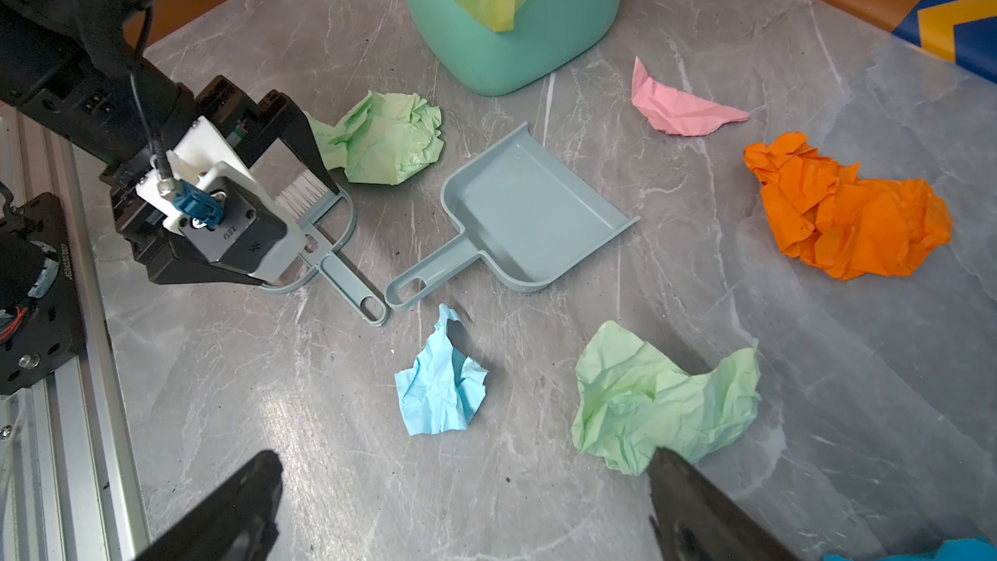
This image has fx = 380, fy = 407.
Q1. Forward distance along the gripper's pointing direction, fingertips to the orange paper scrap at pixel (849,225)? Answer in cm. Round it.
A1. Around 17 centimetres.

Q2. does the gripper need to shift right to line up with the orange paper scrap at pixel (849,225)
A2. Yes.

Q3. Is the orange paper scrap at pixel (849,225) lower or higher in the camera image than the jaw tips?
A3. Higher.

